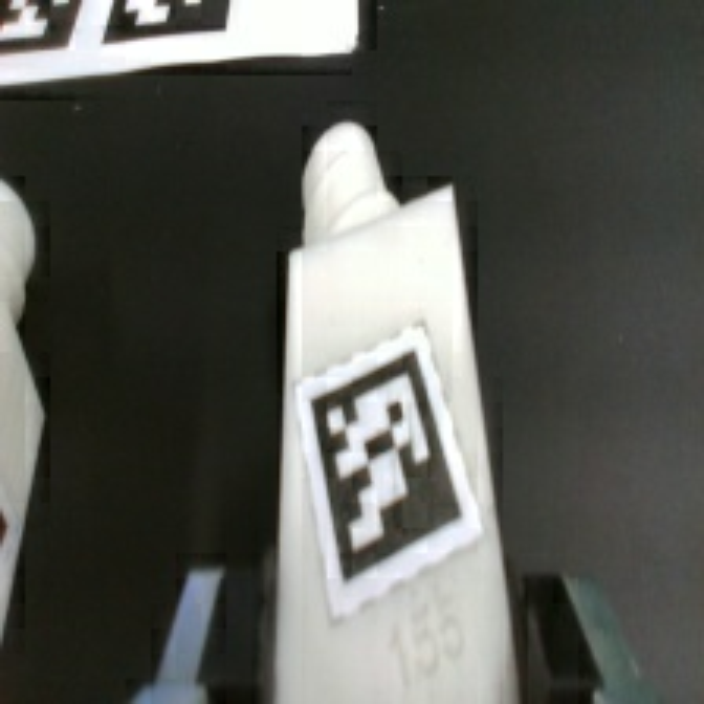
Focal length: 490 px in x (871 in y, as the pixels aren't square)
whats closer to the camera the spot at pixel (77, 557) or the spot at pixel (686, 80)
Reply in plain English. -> The nearer to the camera, of the spot at pixel (77, 557) and the spot at pixel (686, 80), is the spot at pixel (77, 557).
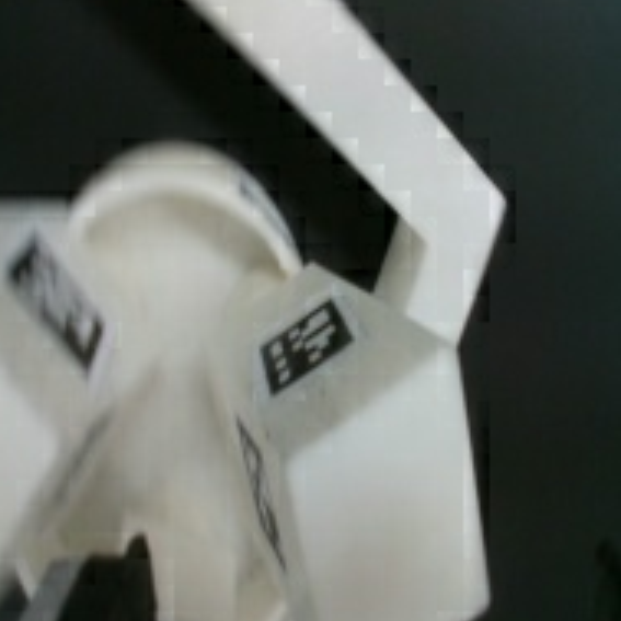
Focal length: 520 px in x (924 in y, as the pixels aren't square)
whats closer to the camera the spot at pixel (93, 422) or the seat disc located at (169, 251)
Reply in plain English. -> The nearer to the camera, of the spot at pixel (93, 422) and the seat disc located at (169, 251), is the spot at pixel (93, 422).
